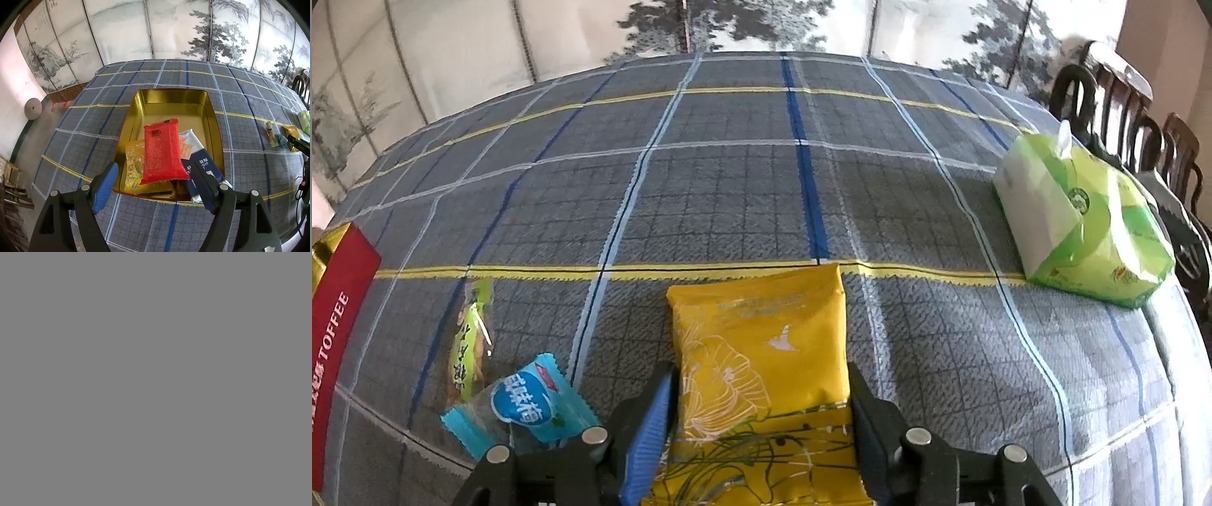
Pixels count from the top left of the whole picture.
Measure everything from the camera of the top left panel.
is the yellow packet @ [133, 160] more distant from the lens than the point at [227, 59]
no
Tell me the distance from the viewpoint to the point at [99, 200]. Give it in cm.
The point at [99, 200] sits about 6.5 cm away.
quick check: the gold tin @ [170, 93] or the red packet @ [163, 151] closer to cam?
The red packet, it seems.
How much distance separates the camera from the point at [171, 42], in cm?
It's 77.1 cm away.
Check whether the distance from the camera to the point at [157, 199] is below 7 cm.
no
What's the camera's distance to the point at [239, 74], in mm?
Maybe 393 mm.
